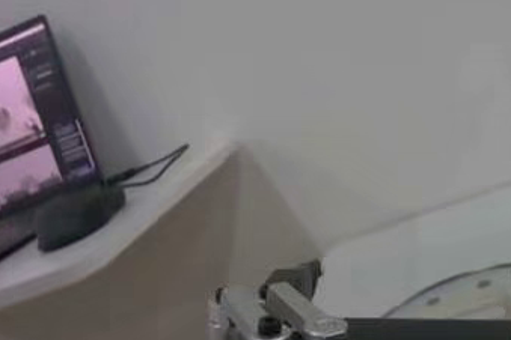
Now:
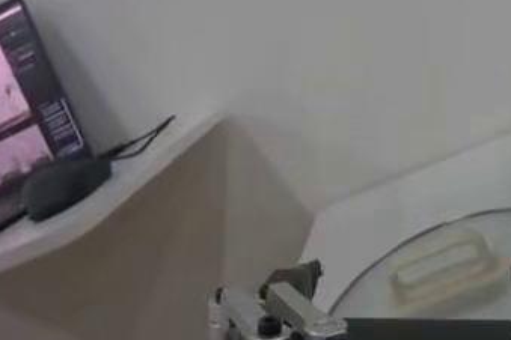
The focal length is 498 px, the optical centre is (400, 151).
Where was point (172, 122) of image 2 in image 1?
[186, 151]
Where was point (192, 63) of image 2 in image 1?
[211, 92]
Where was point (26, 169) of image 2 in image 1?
[33, 189]
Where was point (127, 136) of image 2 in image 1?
[138, 160]
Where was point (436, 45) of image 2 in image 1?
[459, 88]
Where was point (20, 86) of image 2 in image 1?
[35, 105]
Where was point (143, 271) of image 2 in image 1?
[143, 299]
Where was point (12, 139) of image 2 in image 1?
[22, 157]
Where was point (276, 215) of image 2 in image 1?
[285, 249]
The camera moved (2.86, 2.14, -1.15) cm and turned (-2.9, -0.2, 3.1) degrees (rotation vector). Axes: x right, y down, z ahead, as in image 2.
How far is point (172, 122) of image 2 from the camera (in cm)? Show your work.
Match in image 1: (186, 151)
Lens distortion: small
With the camera's turn undone = (186, 151) rotated by (2.9, 0.2, -3.1) degrees = (188, 137)
Shift in x = 188 − 172 = 16 px
Pixels from centre = 188 − 400 = -212 px
Depth = (focal length × move right − pixels from centre × move ahead) / shift = (498 × 2.86 − (-212) × (-1.15)) / 16 = (1424.28 − 243.8) / 16 = 1180.48 / 16 = 73.8 cm
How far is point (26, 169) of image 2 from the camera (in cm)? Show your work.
Match in image 1: (33, 189)
Lens distortion: too large to triangulate
Depth ≈ 72.2 cm
